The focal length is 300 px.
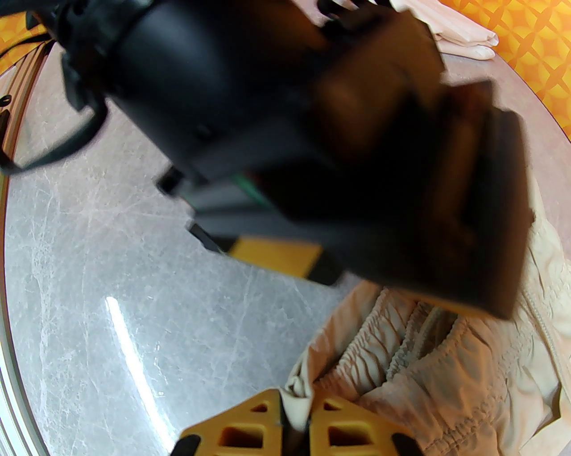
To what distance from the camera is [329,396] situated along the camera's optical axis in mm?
79

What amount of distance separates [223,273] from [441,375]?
0.137 m

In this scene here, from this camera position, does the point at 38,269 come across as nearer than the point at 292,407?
No

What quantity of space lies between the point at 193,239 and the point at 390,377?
0.136 meters

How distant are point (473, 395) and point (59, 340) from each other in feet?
0.860

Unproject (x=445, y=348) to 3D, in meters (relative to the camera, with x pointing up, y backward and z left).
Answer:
(-0.058, -0.141, -0.087)

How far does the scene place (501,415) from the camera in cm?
13.9

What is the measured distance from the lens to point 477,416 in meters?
0.133

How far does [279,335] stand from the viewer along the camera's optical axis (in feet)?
0.521

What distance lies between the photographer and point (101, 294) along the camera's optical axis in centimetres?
15.4

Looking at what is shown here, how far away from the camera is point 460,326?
0.480 ft

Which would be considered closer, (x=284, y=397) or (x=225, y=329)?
(x=284, y=397)

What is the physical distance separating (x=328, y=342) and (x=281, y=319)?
3.6 cm

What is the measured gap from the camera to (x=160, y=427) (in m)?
0.131

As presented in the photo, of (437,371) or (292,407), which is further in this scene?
(437,371)

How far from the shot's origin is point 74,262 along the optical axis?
0.520 feet

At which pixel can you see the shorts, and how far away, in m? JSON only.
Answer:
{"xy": [428, 378], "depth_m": 0.136}

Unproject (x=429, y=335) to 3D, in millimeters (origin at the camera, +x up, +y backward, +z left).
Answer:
(-49, -143, -76)
